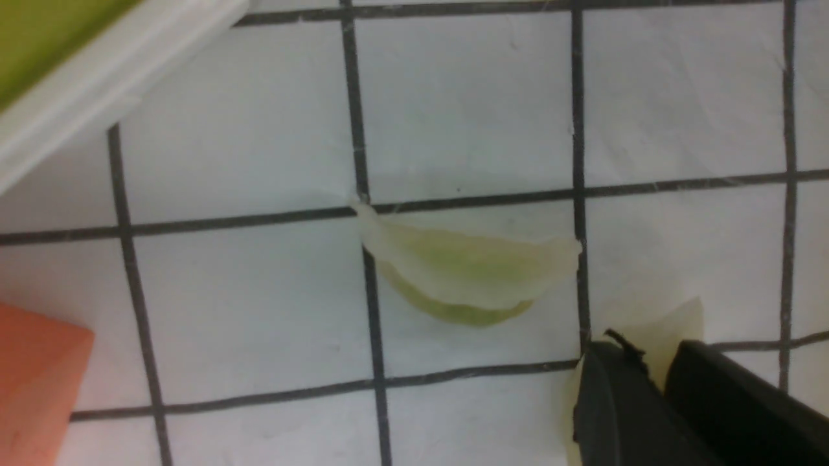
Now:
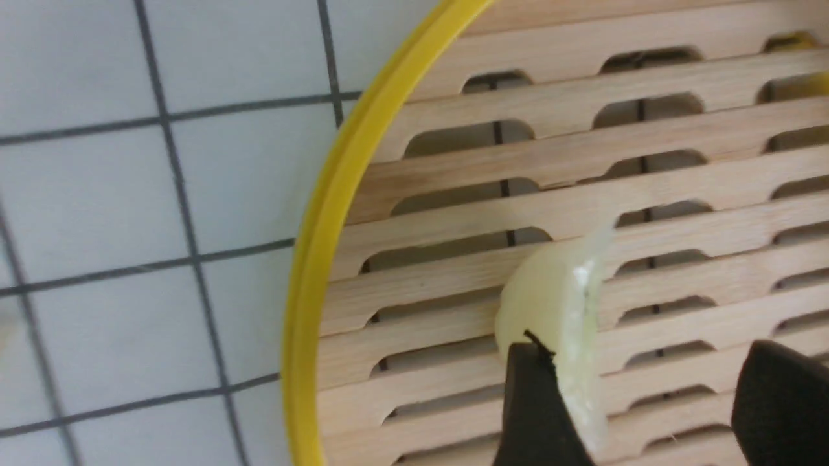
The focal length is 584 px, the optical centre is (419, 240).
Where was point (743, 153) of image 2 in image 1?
out of view
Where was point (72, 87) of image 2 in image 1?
out of view
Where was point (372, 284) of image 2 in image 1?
out of view
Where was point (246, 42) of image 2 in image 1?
out of view
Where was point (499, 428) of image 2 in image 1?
on the gripper
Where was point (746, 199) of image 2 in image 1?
out of view
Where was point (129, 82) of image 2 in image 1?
out of view
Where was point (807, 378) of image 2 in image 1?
on the gripper
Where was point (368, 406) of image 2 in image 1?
out of view
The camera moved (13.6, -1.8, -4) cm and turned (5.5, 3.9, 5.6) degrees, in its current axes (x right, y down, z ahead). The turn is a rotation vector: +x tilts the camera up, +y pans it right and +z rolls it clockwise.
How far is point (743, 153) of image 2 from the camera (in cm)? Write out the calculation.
Same point in image 1: out of view, so can't triangulate
Depth ≈ 19.3 cm
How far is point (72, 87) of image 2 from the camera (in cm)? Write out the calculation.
Same point in image 1: out of view, so can't triangulate
Depth ≈ 17.3 cm
